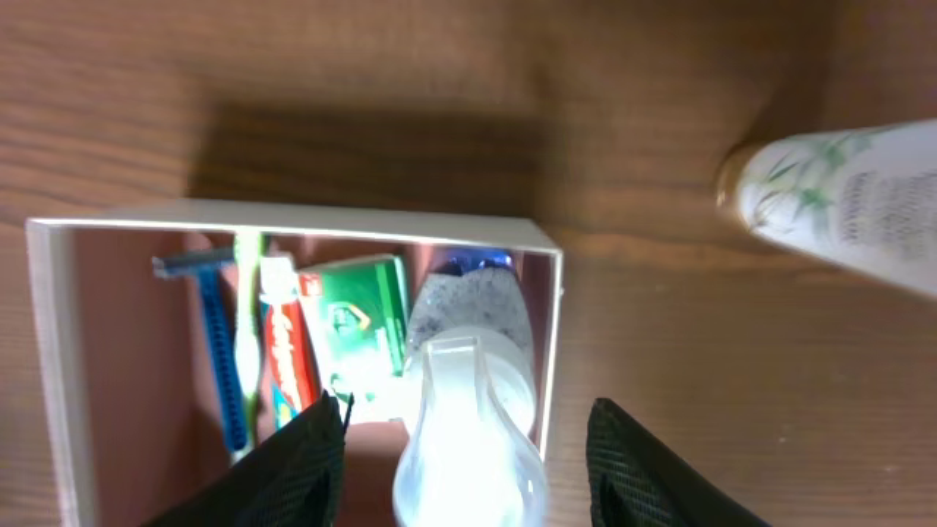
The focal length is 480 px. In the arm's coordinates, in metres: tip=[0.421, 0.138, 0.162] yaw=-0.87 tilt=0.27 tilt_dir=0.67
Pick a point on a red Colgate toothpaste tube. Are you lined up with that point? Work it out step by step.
Red Colgate toothpaste tube: at (287, 350)
Going straight down, the gripper lands at: (463, 419)
Gap right in the image ≈ -0.093 m
Gap up in the image ≈ -0.038 m (measured parallel to the ground, though from here the point appears above the landing spot)
Image right, in the arm's axes = (cos(yaw), sin(yaw)) = (cos(-0.87), sin(-0.87)) = (0.645, -0.764)
Image up, in the arm's axes = (-sin(yaw), cos(yaw)) = (0.764, 0.645)
Move = gap right × image right + gap up × image up = -0.093 × (0.645, -0.764) + (-0.038) × (0.764, 0.645) = (-0.089, 0.047) m
Goal = tip + move = (0.421, 0.138) + (-0.089, 0.047) = (0.332, 0.185) m
Distance to move = √((-0.089)² + 0.047²) = 0.101 m
Lined up (within 0.02 m)? 0.101 ≥ 0.02, so no
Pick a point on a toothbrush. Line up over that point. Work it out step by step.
Toothbrush: at (245, 349)
Going straight down, the gripper lands at: (463, 419)
Gap right in the image ≈ -0.119 m
Gap up in the image ≈ -0.041 m (measured parallel to the ground, though from here the point appears above the landing spot)
Image right, in the arm's axes = (cos(yaw), sin(yaw)) = (cos(-0.87), sin(-0.87)) = (0.645, -0.764)
Image up, in the arm's axes = (-sin(yaw), cos(yaw)) = (0.764, 0.645)
Move = gap right × image right + gap up × image up = -0.119 × (0.645, -0.764) + (-0.041) × (0.764, 0.645) = (-0.108, 0.064) m
Goal = tip + move = (0.421, 0.138) + (-0.108, 0.064) = (0.313, 0.202) m
Distance to move = √((-0.108)² + 0.064²) = 0.126 m
Lined up to begin with (within 0.02 m)? 0.126 ≥ 0.02, so no
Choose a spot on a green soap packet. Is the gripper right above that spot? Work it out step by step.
Green soap packet: at (353, 290)
Going straight down, the gripper lands at: (463, 419)
Gap right in the image ≈ -0.055 m
Gap up in the image ≈ -0.003 m
Image right, in the arm's axes = (cos(yaw), sin(yaw)) = (cos(-0.87), sin(-0.87)) = (0.645, -0.764)
Image up, in the arm's axes = (-sin(yaw), cos(yaw)) = (0.764, 0.645)
Move = gap right × image right + gap up × image up = -0.055 × (0.645, -0.764) + (-0.003) × (0.764, 0.645) = (-0.038, 0.040) m
Goal = tip + move = (0.421, 0.138) + (-0.038, 0.040) = (0.383, 0.178) m
Distance to move = √((-0.038)² + 0.040²) = 0.055 m
Lined up (within 0.02 m)? 0.055 ≥ 0.02, so no
